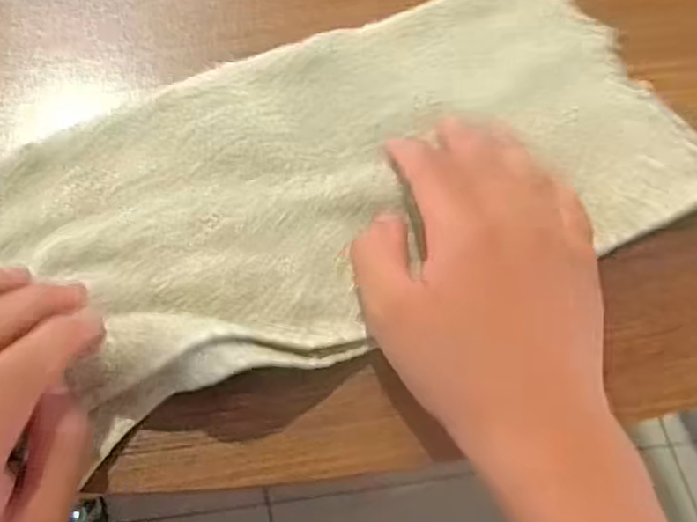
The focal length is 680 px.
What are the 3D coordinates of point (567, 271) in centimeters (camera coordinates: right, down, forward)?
(8.5, 0.4, 29.6)

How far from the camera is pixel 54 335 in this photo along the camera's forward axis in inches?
9.17

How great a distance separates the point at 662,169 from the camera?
0.372 m

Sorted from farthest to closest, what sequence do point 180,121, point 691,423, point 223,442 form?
1. point 691,423
2. point 180,121
3. point 223,442

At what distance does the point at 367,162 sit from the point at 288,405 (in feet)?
0.405

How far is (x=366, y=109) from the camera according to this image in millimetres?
354

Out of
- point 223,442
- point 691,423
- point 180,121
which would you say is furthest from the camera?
point 691,423

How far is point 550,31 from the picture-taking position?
0.389m

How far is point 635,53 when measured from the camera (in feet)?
1.382

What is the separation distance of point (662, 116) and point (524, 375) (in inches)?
7.62

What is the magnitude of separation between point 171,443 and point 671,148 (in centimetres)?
28.6

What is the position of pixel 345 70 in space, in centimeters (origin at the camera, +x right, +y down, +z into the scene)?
(-0.3, -9.8, 35.7)

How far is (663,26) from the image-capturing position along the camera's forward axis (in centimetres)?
43.2

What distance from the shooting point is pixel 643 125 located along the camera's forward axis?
383mm

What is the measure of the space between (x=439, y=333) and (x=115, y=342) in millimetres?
125

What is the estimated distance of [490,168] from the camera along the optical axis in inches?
13.01

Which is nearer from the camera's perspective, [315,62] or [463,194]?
[463,194]

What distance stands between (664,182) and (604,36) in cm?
9.0

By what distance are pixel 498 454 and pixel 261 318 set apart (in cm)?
10.6

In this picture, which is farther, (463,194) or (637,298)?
(637,298)

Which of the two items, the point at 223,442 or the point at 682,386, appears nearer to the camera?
the point at 223,442

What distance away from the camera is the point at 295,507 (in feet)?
3.282

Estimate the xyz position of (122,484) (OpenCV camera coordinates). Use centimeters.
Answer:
(-8.9, 8.9, 26.1)
